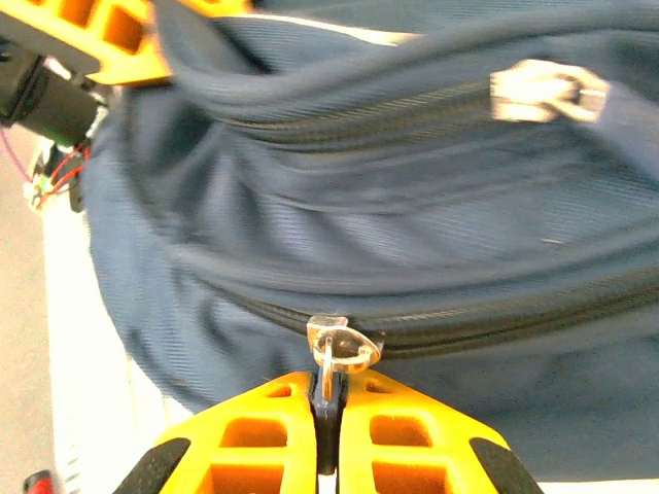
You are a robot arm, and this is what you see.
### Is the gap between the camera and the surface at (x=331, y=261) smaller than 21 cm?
yes

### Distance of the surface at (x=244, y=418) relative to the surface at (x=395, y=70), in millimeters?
about 66 mm

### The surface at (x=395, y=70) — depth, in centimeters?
about 7 cm

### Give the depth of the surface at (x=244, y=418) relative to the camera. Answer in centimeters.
about 7 cm

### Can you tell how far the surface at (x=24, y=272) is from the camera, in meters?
about 0.42 m

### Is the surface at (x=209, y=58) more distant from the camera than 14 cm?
no

